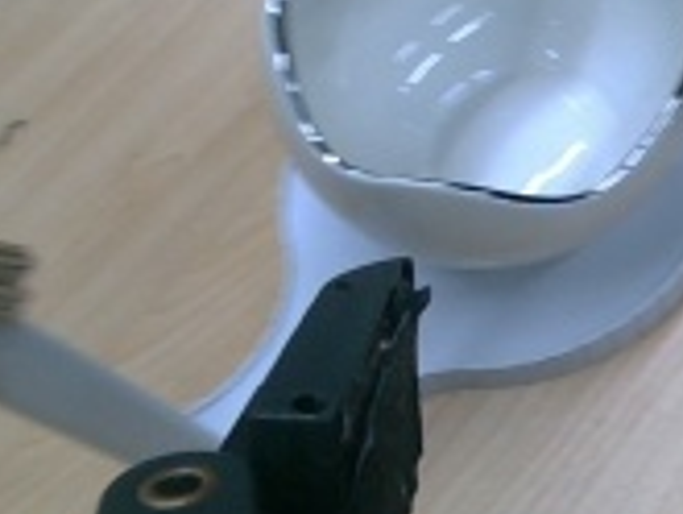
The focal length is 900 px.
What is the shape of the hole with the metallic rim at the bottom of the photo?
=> Round
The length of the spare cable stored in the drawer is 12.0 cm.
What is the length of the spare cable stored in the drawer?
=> 12.0 cm
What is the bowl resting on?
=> The bowl is resting on a pale, flat object with a curved edge.
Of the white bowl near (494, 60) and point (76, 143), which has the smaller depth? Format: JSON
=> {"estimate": "white bowl near (494, 60)"}
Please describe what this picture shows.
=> The picture shows a white bowl with a dark, patterned rim on a pale, curved base atop a wood-grain surface, with a black gripper part in the foreground and a grey, brush-like object at the left edge.
